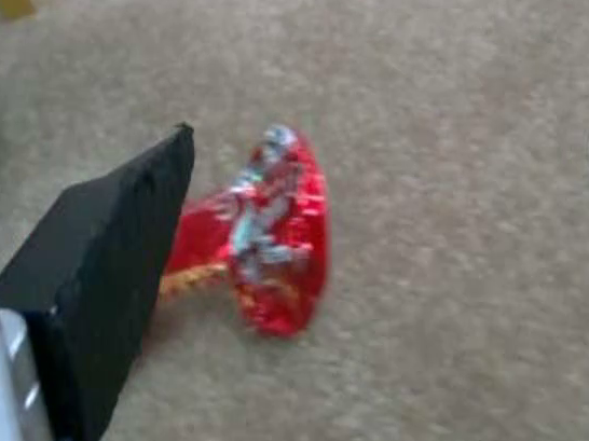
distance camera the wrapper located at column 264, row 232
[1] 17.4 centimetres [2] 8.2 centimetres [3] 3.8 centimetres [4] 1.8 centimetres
[1]
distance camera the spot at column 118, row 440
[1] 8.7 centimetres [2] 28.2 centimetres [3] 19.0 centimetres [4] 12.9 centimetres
[3]
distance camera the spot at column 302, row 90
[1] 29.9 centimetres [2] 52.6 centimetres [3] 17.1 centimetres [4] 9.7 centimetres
[1]
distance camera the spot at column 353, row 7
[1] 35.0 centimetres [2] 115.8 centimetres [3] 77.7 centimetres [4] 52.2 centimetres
[1]
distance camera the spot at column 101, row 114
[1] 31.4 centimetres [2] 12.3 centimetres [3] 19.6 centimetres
[1]
